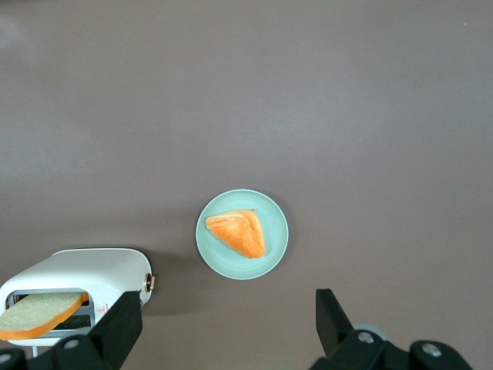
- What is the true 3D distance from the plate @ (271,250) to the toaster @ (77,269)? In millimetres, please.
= 384
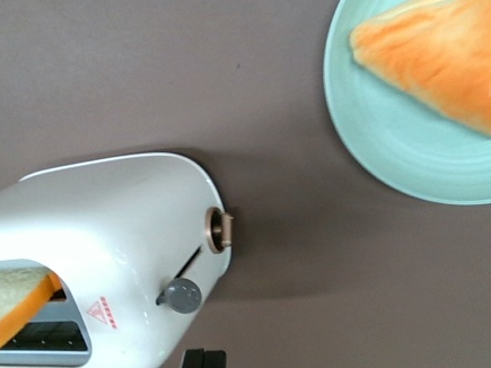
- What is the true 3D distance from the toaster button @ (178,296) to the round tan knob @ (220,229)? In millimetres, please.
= 103
